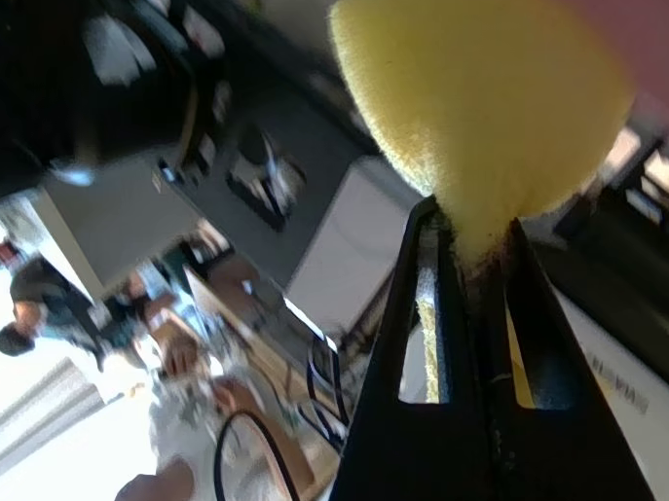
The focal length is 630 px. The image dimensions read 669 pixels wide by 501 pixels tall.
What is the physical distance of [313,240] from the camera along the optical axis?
1.332ft

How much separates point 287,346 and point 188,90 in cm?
143.9

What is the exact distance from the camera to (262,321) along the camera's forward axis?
1.866 meters

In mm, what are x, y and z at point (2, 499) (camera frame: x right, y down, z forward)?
(-1948, 1474, 3940)

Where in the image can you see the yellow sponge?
(483, 86)

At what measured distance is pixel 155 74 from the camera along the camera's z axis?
38.5cm

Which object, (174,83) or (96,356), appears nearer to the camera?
(174,83)

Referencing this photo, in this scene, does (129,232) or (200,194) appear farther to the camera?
(129,232)

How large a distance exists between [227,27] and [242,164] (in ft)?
0.285

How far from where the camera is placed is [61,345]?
4195mm

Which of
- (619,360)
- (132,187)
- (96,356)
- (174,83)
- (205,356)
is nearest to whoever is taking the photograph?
(619,360)

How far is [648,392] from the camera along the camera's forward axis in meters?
0.314

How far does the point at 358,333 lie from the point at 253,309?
59.00 inches

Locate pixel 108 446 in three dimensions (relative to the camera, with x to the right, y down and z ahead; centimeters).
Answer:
(-139.7, 122.2, 410.2)

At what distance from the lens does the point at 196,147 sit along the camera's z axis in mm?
437

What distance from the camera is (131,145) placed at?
39.8 centimetres

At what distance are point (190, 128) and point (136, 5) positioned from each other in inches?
3.23

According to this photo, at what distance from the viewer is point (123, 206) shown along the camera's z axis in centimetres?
159.0
